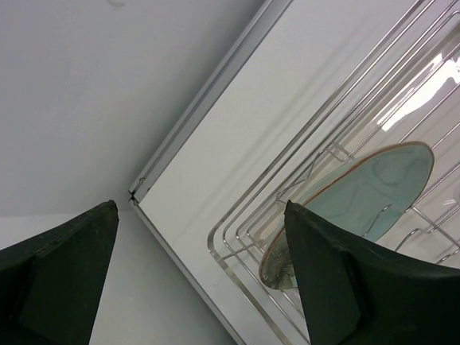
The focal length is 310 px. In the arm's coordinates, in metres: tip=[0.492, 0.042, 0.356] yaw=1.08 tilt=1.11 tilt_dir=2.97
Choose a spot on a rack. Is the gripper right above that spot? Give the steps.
Rack: at (404, 93)
Where the gripper would land: (334, 213)
Offset right in the picture ≈ 0.094 m
Offset up in the picture ≈ 0.149 m
Picture right, in the arm's axes = (cos(yaw), sin(yaw)) = (cos(1.08), sin(1.08)) = (0.471, 0.882)
Picture up, in the arm's axes = (-sin(yaw), cos(yaw)) = (-0.882, 0.471)
Move = offset right · picture right + offset up · picture up = 0.094 · (0.471, 0.882) + 0.149 · (-0.882, 0.471) = (-0.087, 0.153) m
Target = tip + move = (0.492, 0.042) + (-0.087, 0.153) = (0.405, 0.195) m
Length of the move = √((-0.087)² + 0.153²) = 0.176 m
Lined up (within 0.02 m)? 0.176 ≥ 0.02, so no
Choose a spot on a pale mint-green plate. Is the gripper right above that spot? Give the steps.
Pale mint-green plate: at (400, 183)
Where the gripper would land: (334, 213)
Offset right in the picture ≈ 0.082 m
Offset up in the picture ≈ 0.025 m
Picture right, in the arm's axes = (cos(yaw), sin(yaw)) = (cos(1.08), sin(1.08)) = (0.471, 0.882)
Picture up, in the arm's axes = (-sin(yaw), cos(yaw)) = (-0.882, 0.471)
Move = offset right · picture right + offset up · picture up = 0.082 · (0.471, 0.882) + 0.025 · (-0.882, 0.471) = (0.017, 0.084) m
Target = tip + move = (0.492, 0.042) + (0.017, 0.084) = (0.509, 0.126) m
Length of the move = √(0.017² + 0.084²) = 0.086 m
Lined up (within 0.02 m)? 0.086 ≥ 0.02, so no
